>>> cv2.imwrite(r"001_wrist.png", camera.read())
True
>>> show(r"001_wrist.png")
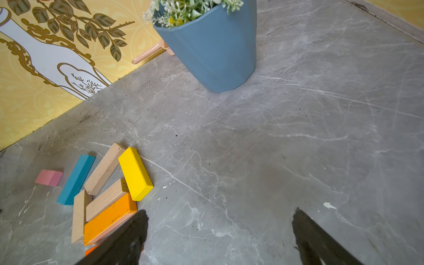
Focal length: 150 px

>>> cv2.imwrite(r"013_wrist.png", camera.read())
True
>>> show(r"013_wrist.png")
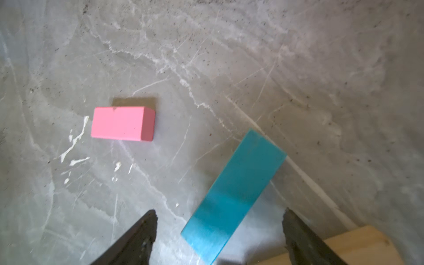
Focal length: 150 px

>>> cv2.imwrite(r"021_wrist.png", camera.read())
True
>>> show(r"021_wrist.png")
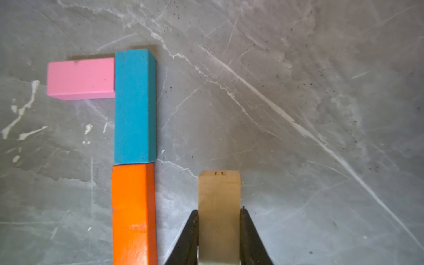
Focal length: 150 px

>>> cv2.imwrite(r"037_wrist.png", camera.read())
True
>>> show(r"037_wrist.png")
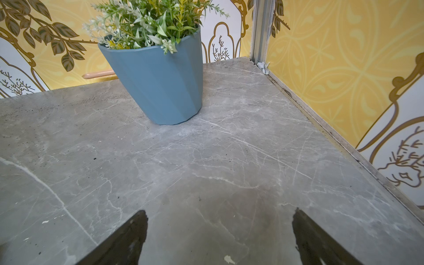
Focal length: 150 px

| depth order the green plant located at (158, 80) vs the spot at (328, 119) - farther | spot at (328, 119) |
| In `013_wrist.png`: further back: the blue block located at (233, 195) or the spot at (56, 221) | spot at (56, 221) |
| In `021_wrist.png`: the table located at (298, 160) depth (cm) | 13.0 |
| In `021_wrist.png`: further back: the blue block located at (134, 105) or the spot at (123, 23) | spot at (123, 23) |
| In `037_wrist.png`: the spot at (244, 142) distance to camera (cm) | 23.8 |
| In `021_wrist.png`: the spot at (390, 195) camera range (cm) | 12.4 |
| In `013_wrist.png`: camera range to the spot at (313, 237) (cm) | 7.3 |
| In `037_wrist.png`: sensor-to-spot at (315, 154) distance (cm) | 21.6 |
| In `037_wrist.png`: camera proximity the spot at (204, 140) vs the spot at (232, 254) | spot at (232, 254) |
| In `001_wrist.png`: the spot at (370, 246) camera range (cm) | 13.2 |
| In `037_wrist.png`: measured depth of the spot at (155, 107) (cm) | 23.0 |
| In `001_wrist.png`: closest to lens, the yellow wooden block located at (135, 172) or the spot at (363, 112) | spot at (363, 112) |
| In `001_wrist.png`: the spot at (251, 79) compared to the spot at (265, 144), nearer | spot at (265, 144) |
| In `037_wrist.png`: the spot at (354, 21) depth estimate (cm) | 23.4 |
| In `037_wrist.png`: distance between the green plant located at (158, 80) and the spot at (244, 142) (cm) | 15.0 |
